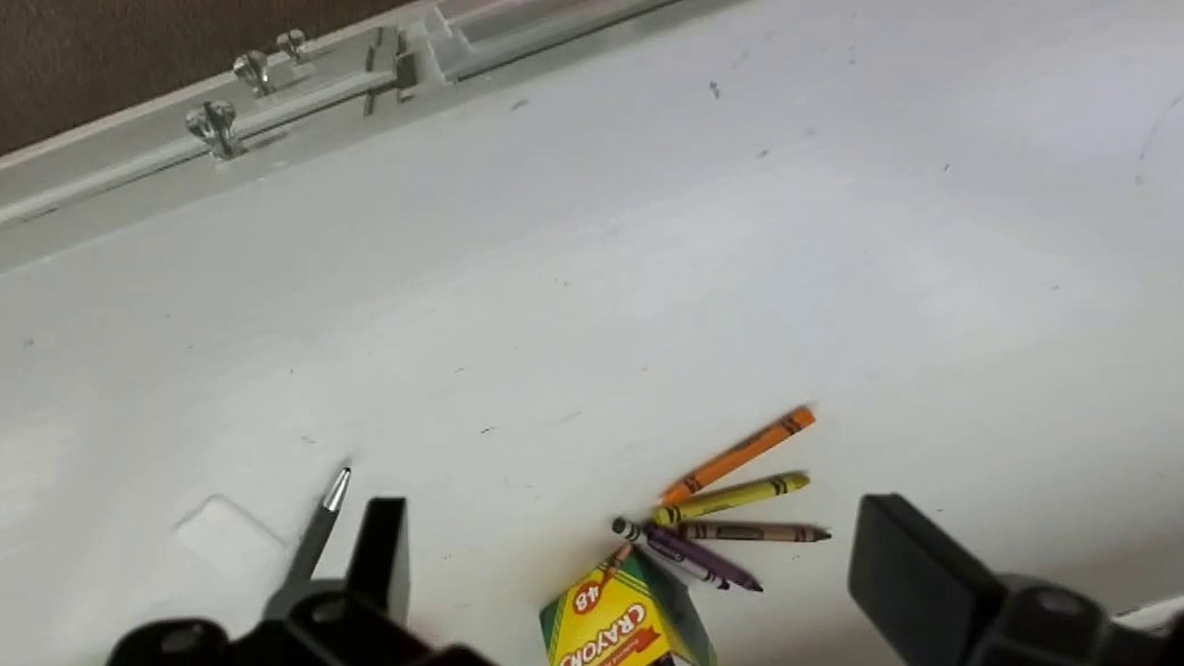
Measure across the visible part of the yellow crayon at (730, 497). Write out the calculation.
True size ≈ 8.6 cm
Edge pixels: (654, 519), (806, 477)
Apparent size = √((806 - 654)² + (519 - 477)²) = 158 px
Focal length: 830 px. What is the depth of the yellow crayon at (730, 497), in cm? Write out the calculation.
Distance = focal length · true size / apparent size = 830 · 8.6 / 158 = 45.2 cm
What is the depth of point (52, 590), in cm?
45.6
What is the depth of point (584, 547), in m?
0.472
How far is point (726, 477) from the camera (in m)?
0.457
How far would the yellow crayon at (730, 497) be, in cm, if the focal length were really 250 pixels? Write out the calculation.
Distance = focal length · true size / apparent size = 250 · 8.6 / 158 = 13.6 cm
